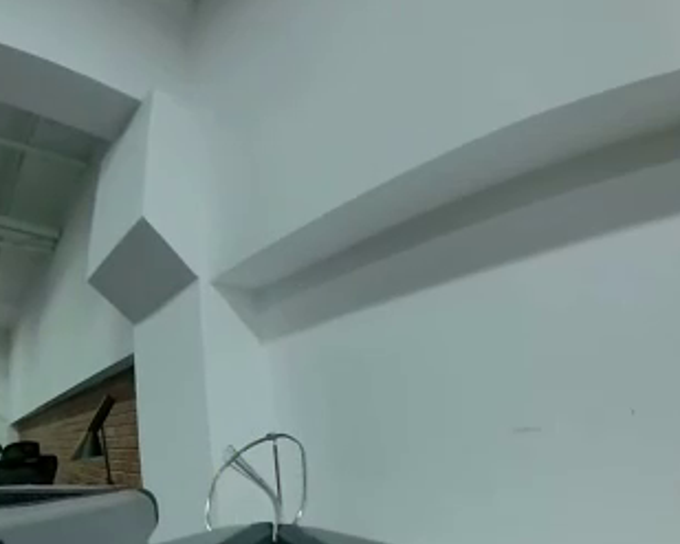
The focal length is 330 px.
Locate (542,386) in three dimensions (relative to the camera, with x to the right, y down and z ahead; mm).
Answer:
(340, 169, 497)

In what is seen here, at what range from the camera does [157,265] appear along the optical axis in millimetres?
790

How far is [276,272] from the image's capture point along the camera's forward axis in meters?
0.825

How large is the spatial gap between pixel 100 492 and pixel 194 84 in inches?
55.89

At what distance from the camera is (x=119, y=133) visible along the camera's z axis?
3.369 feet

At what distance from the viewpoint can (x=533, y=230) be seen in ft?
1.907

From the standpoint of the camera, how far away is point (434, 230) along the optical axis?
27.02 inches

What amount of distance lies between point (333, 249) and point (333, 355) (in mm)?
240

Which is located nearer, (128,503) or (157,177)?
(128,503)

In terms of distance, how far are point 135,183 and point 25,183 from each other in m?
2.460

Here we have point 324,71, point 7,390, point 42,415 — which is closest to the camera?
point 324,71

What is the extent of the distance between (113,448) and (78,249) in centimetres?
134.3

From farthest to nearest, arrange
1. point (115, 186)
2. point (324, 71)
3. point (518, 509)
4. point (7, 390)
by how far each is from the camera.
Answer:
point (7, 390)
point (115, 186)
point (324, 71)
point (518, 509)

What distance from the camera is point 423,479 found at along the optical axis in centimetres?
54.3

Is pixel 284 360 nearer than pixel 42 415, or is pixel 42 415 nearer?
pixel 284 360

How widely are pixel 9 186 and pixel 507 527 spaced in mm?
3678

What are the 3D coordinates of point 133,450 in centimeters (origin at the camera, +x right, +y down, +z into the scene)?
(-95.4, 78.4, 119.2)

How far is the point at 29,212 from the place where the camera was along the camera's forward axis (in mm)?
2352

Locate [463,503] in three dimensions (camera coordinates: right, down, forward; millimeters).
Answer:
(238, 393, 491)

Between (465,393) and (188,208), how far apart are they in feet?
2.569

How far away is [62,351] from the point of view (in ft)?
5.540

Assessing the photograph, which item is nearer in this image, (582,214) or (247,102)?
(582,214)

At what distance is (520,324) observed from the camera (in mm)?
549
